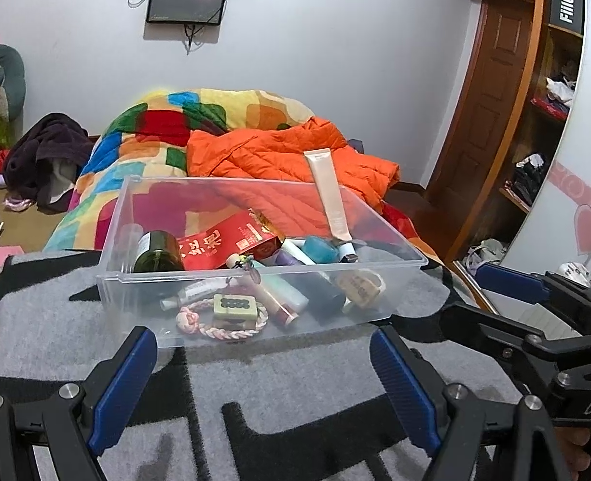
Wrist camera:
So how far away from us is the tall beige tube at (329,196) in this picture (millimeters)?
341 mm.
Please report the distance between the lens and the orange puffer jacket at (288,150). (Unit: millimeters)
674 mm.
Looking at this photo, what's the depth of the mahjong-tile charm at (234,308) (millimeters)?
191 mm.
Guess how far the grey-and-black blanket at (216,421) is from the lens. (Unit: millimeters)
156 mm.
Let me know the depth of point (63,315). (Unit: millimeters)
175 mm.
